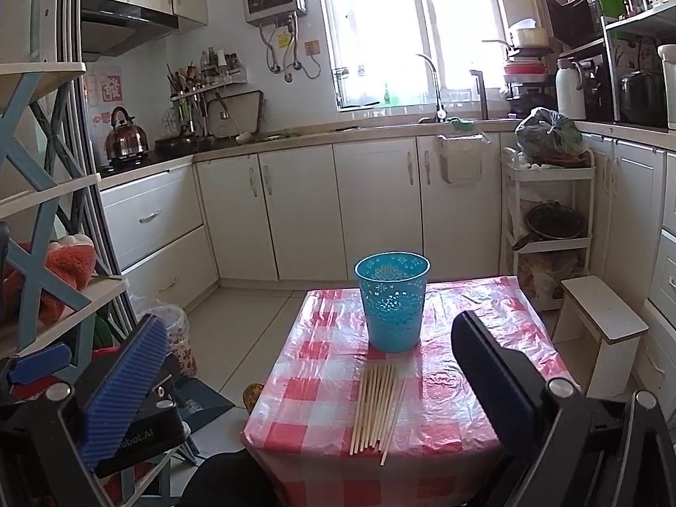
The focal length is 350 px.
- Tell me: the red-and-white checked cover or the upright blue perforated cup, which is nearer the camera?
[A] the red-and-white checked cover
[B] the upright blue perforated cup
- A
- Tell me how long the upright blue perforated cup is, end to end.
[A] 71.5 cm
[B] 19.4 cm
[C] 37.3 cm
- B
